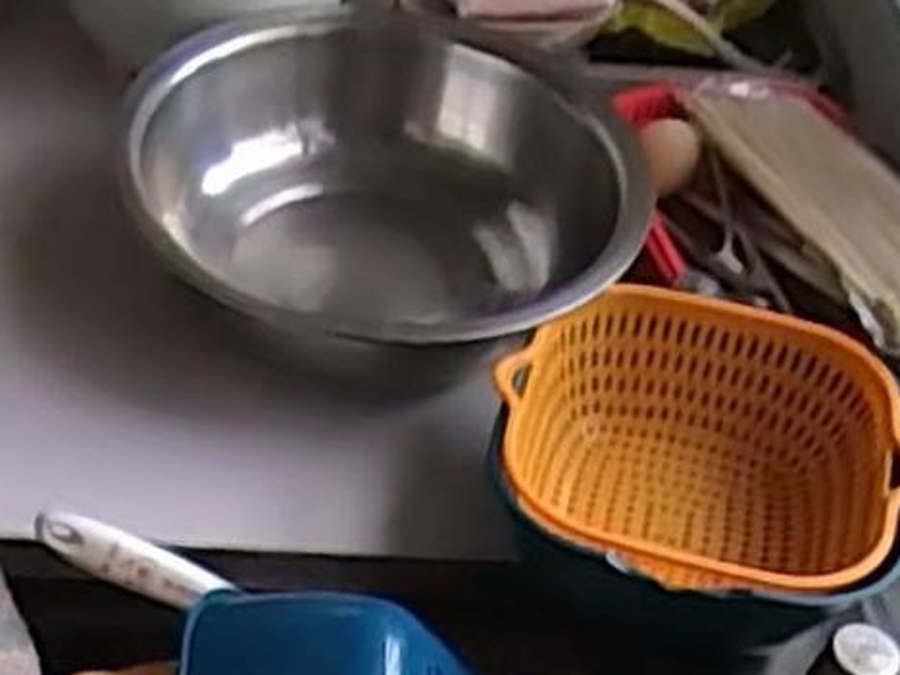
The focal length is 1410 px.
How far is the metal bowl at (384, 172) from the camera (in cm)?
79.6
